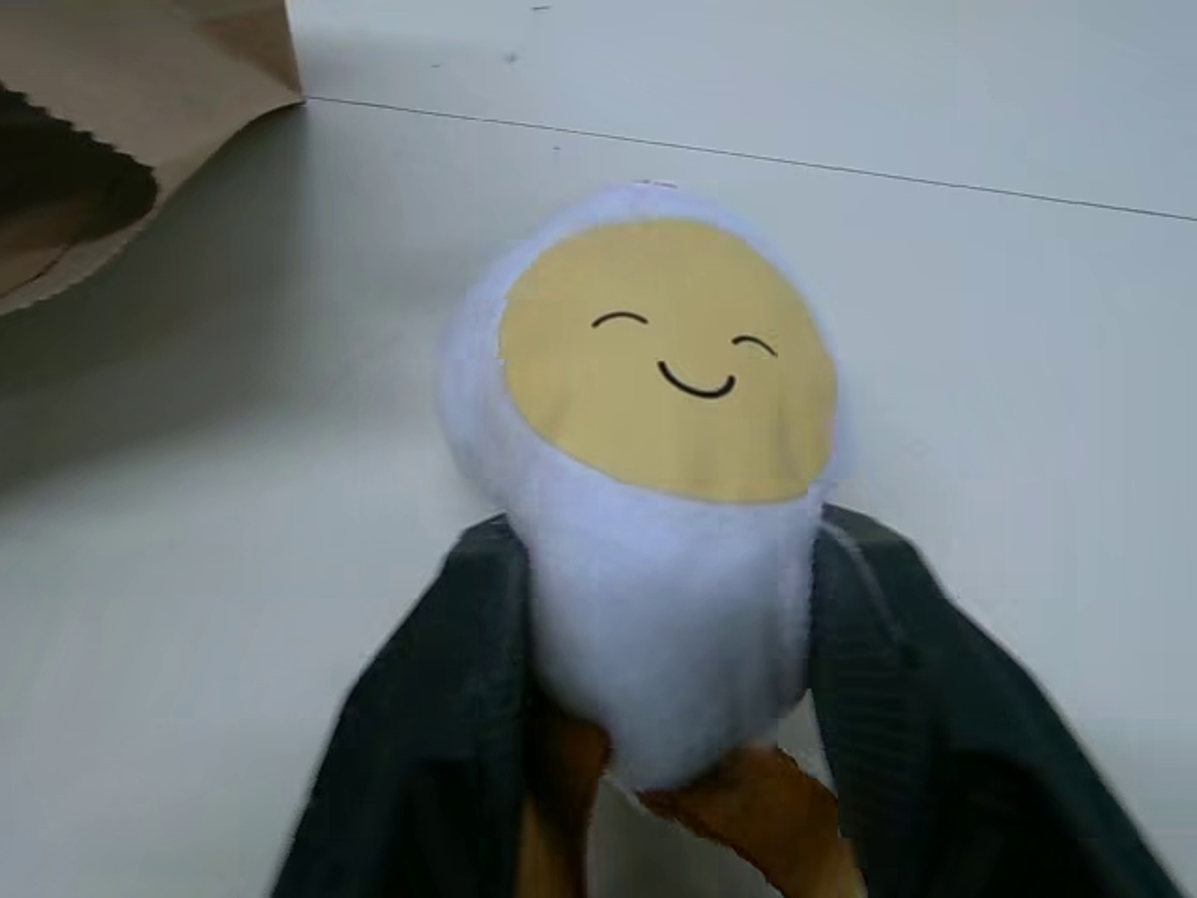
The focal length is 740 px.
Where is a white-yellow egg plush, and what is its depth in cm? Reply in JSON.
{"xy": [638, 391], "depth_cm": 8.4}
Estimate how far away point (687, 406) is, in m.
0.083
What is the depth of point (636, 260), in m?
0.097
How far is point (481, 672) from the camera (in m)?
0.065
